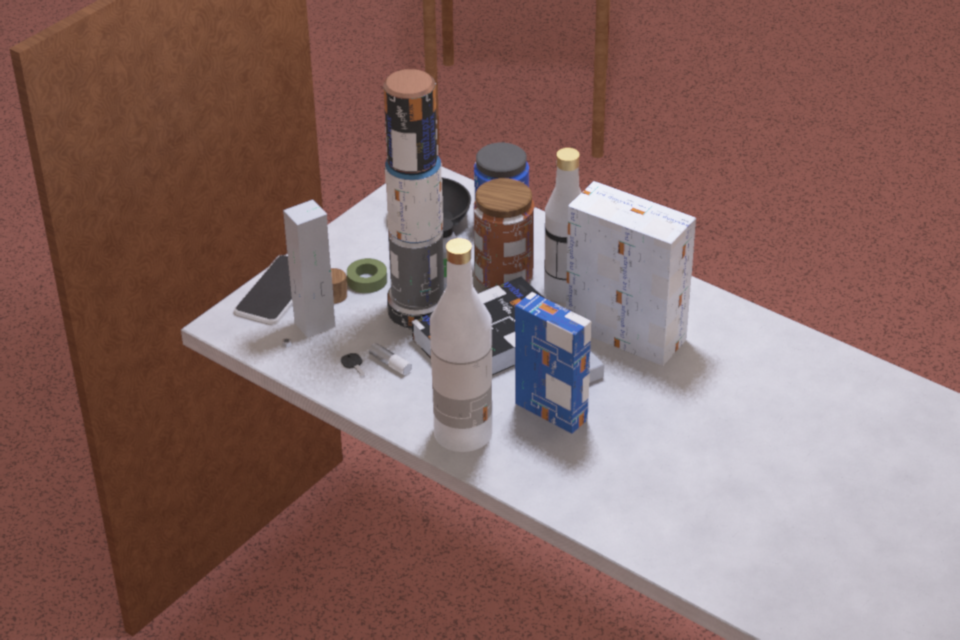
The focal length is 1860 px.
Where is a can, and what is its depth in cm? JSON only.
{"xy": [414, 203], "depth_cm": 243.9}
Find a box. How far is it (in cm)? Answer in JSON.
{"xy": [310, 268], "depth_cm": 249.3}
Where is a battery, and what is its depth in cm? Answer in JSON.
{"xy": [390, 359], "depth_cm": 249.9}
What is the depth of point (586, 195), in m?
2.459
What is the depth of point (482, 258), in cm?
260.8
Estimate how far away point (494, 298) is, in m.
2.570
